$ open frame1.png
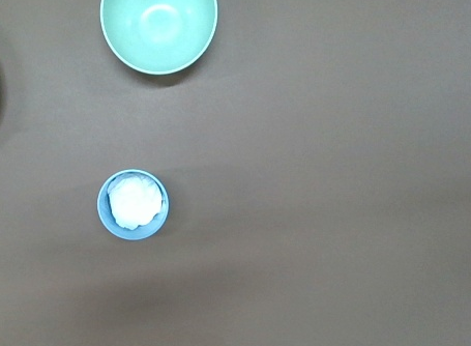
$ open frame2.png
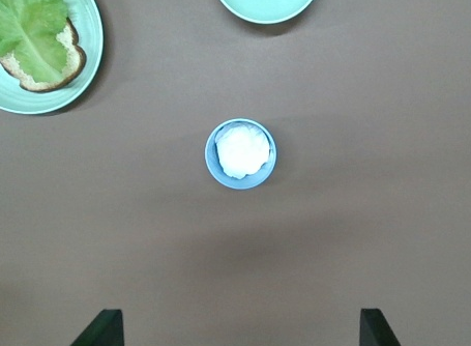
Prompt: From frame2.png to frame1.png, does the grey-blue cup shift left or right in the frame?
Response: Left.

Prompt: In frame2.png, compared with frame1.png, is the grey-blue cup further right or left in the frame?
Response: Right.

